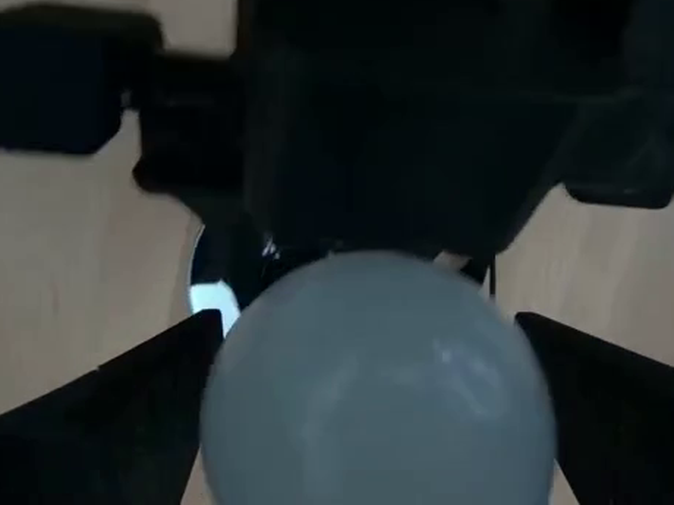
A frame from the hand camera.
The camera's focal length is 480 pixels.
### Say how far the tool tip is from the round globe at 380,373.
That's about 34 mm.

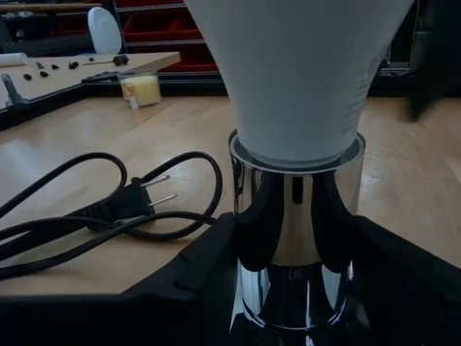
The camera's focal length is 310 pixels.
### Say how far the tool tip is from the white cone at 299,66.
That's about 62 mm.

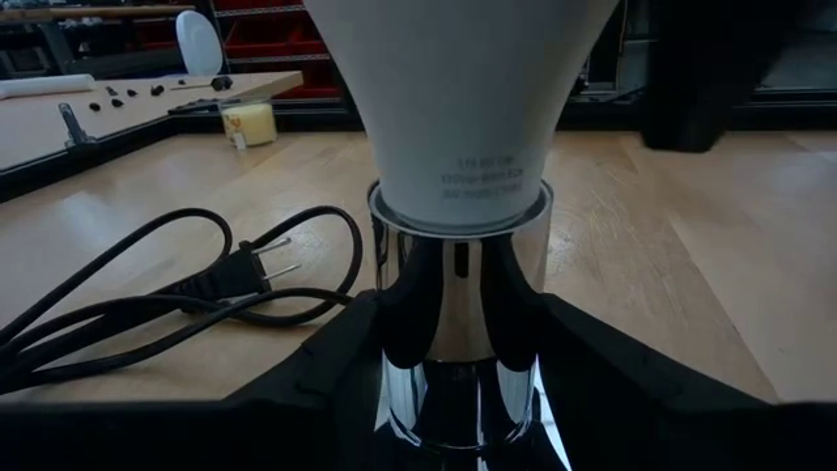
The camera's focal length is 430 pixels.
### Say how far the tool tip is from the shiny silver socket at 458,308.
That's about 24 mm.

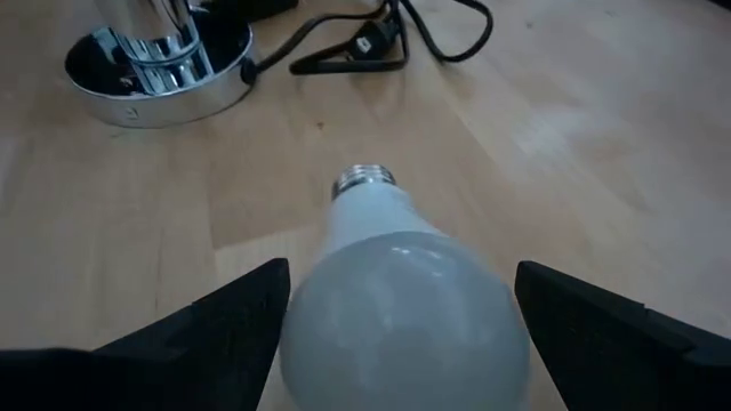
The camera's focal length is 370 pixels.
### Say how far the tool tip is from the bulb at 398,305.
That's about 29 mm.

